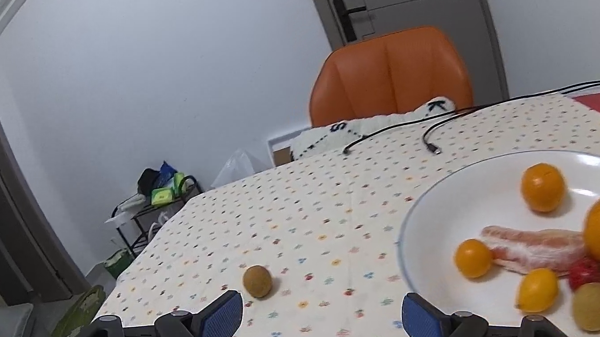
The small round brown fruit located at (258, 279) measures 1.0in across.
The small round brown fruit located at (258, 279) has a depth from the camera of 10.5in.
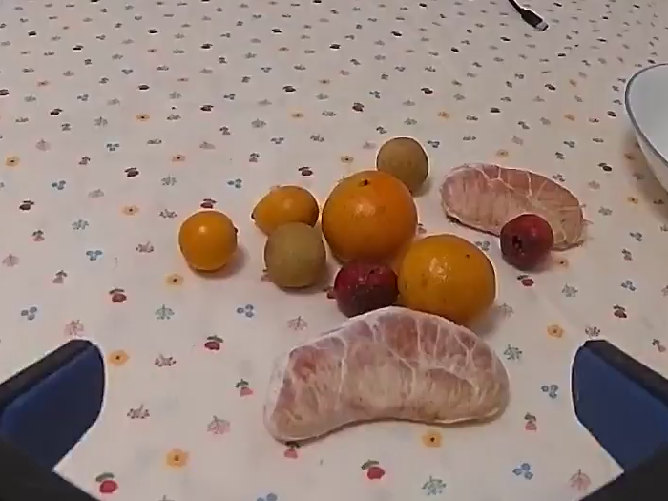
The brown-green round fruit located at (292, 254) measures 1.0in across.
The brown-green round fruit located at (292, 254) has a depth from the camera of 11.2in.
